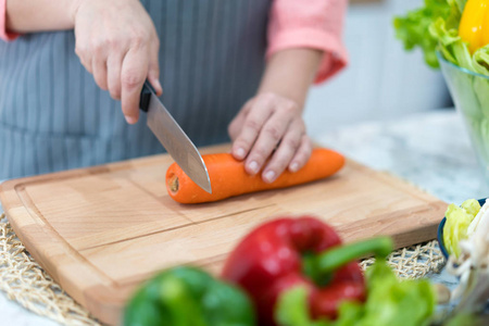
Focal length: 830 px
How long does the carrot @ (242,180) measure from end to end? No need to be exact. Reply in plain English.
Measured end to end, the carrot @ (242,180) is approximately 204 mm.
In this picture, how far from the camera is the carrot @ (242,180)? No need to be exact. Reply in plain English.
In this image, the depth of the carrot @ (242,180) is roughly 958 mm.
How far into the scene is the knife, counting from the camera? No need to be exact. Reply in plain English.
The knife has a depth from the camera of 920 mm.
